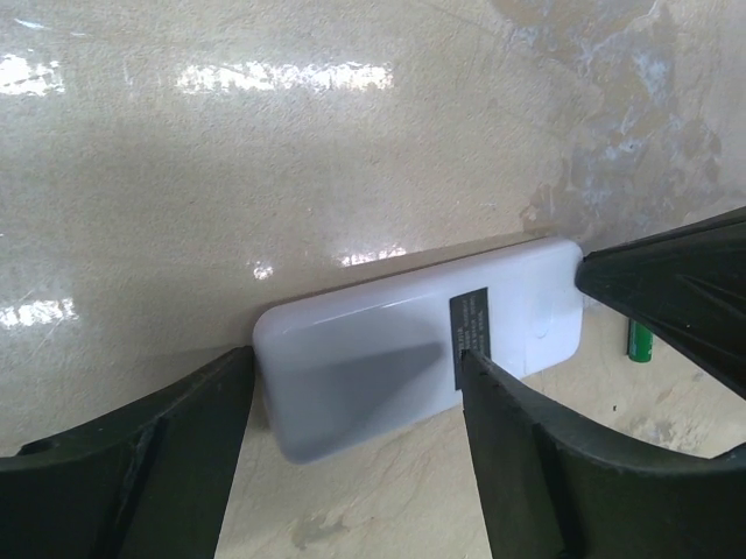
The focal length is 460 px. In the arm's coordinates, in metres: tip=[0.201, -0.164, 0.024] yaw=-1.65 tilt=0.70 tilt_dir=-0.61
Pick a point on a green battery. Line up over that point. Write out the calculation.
Green battery: pixel (635, 349)
Going straight down, the gripper lands at: (355, 357)
Error right in the picture ≈ 0.158 m
Error up in the picture ≈ -0.029 m
Picture right, in the arm's axes = (cos(yaw), sin(yaw)) = (cos(-1.65), sin(-1.65)) = (-0.079, -0.997)
Picture up, in the arm's axes = (-sin(yaw), cos(yaw)) = (0.997, -0.079)
Move = error right × picture right + error up × picture up = 0.158 × (-0.079, -0.997) + (-0.029) × (0.997, -0.079) = (-0.041, -0.155) m
Goal = tip + move = (0.201, -0.164) + (-0.041, -0.155) = (0.160, -0.319) m
Length of the move = √((-0.041)² + (-0.155)²) = 0.160 m
Already lined up (within 0.02 m)? 0.160 ≥ 0.02, so no
